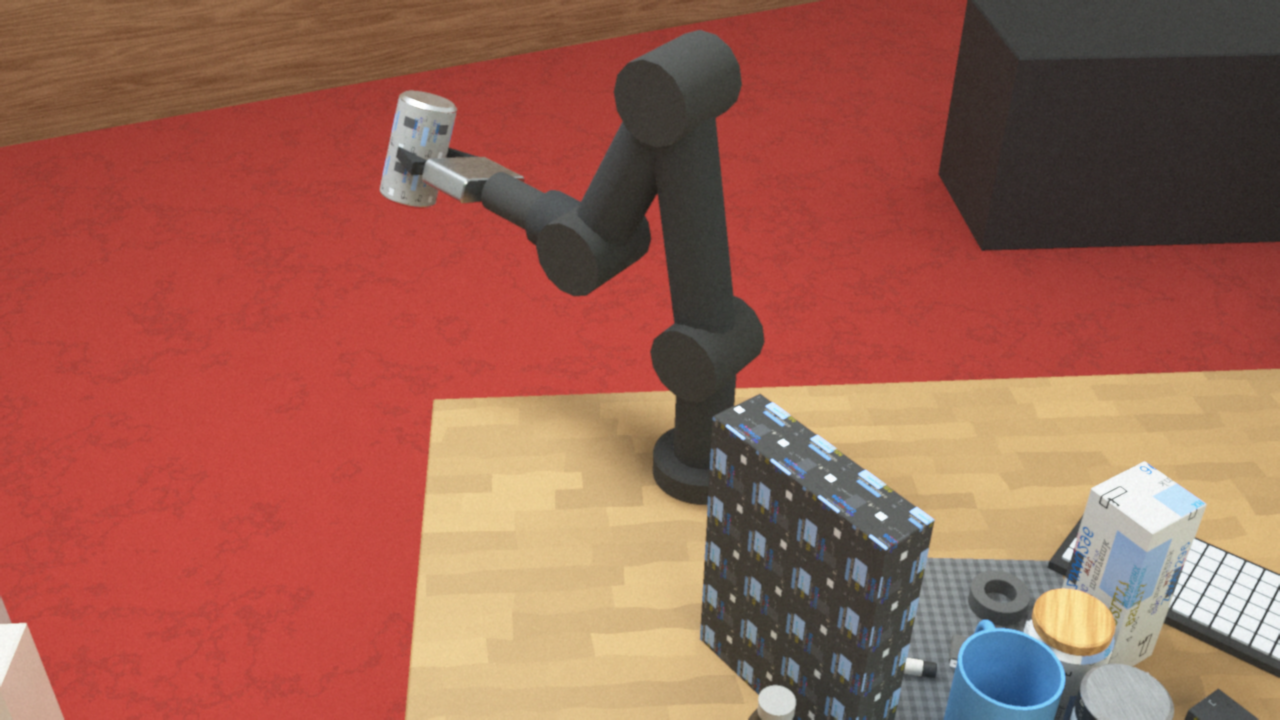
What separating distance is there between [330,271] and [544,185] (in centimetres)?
64.2

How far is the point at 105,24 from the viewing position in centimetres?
342.7

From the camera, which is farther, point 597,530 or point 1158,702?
point 597,530

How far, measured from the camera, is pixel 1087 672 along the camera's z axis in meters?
1.074

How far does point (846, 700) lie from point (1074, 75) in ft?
7.040

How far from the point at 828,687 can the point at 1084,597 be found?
0.848 ft

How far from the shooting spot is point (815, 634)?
3.499 feet

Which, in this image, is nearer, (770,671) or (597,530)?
(770,671)

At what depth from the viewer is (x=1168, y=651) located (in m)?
1.232

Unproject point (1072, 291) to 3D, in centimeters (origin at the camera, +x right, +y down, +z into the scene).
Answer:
(100.1, -15.9, 295.1)

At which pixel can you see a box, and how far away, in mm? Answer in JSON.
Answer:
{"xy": [1134, 554], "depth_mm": 1108}

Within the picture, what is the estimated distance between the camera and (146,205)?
3.223 m

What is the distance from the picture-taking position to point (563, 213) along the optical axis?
1328mm

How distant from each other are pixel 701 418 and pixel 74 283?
209.8 cm

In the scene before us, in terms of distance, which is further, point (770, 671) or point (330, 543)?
point (330, 543)

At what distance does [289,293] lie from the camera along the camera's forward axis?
2.902 metres

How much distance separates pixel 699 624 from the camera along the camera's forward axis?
125.3cm

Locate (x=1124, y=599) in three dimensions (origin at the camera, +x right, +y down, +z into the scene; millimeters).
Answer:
(431, 213, 1135)
